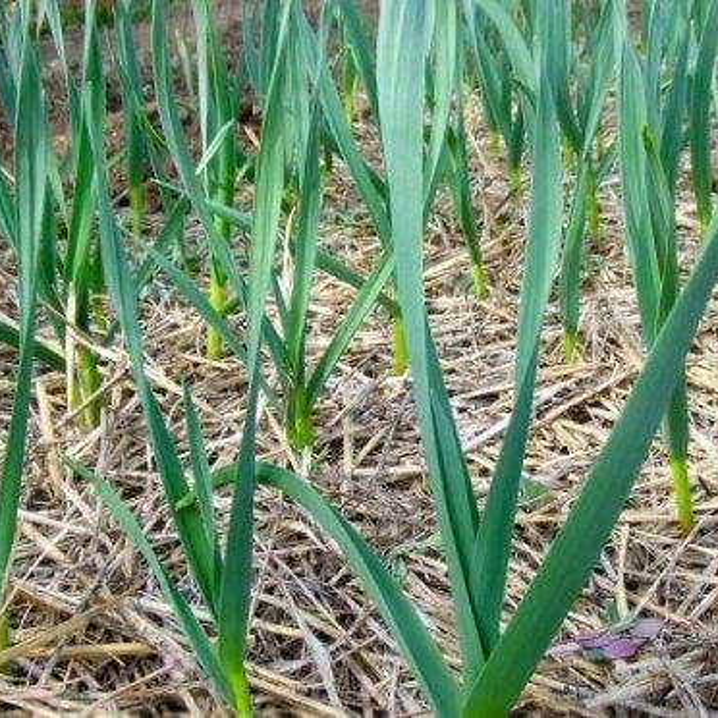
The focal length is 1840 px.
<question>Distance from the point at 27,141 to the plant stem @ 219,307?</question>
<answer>Around 0.39 m</answer>
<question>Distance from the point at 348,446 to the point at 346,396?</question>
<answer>Around 0.09 m</answer>
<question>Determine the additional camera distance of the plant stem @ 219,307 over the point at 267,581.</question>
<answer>Around 0.34 m</answer>
